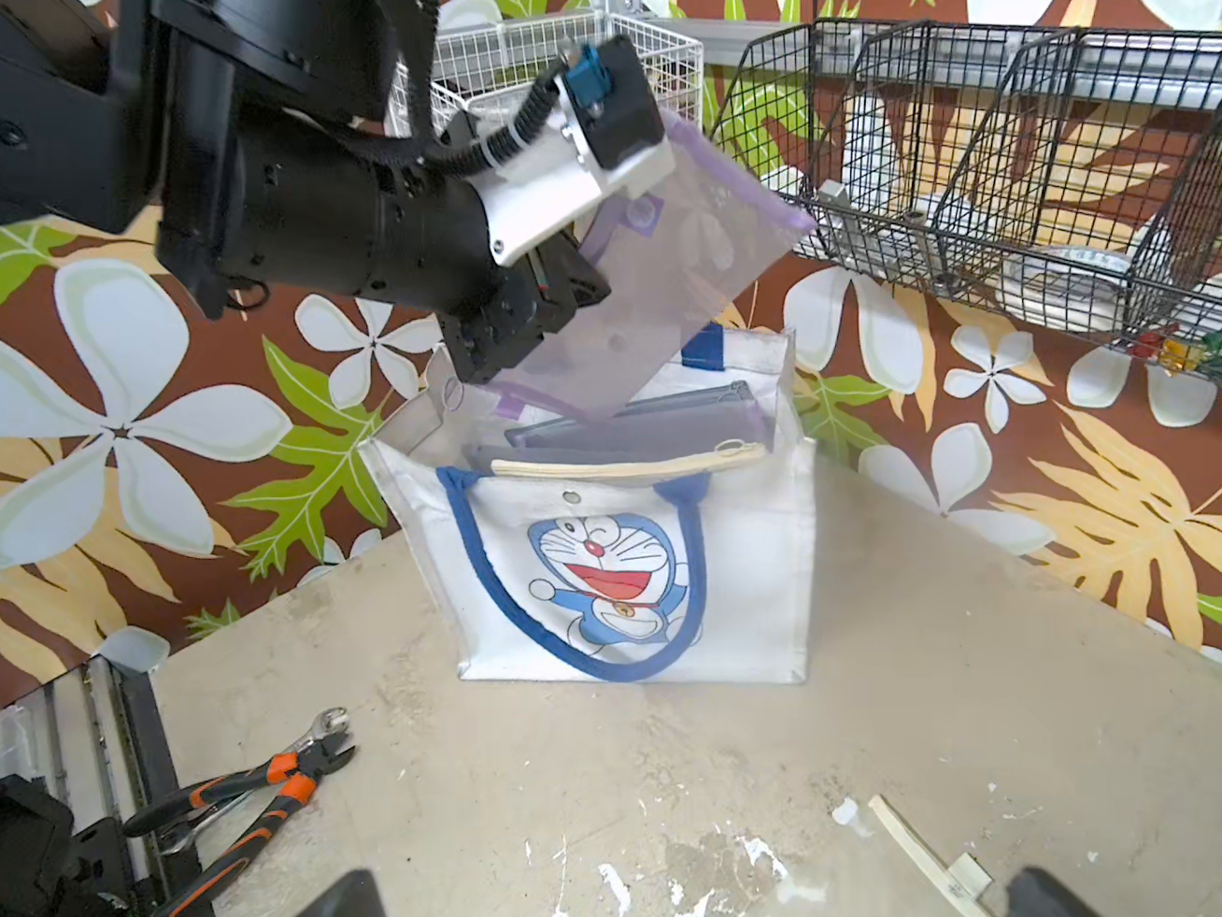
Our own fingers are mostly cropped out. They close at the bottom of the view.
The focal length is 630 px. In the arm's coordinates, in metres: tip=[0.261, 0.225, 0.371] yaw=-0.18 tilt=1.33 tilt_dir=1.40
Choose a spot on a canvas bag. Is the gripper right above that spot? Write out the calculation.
Canvas bag: at (698, 613)
Where the gripper would land: below the picture
Offset right in the picture ≈ -0.012 m
Offset up in the picture ≈ 0.270 m
Picture right, in the arm's axes = (cos(yaw), sin(yaw)) = (cos(-0.18), sin(-0.18)) = (0.984, -0.179)
Picture up, in the arm's axes = (-sin(yaw), cos(yaw)) = (0.179, 0.984)
Move = offset right × picture right + offset up × picture up = -0.012 × (0.984, -0.179) + 0.270 × (0.179, 0.984) = (0.037, 0.268) m
Goal = tip + move = (0.261, 0.225) + (0.037, 0.268) = (0.298, 0.493) m
Length of the move = √(0.037² + 0.268²) = 0.271 m
Lined up (within 0.02 m)? 0.271 ≥ 0.02, so no
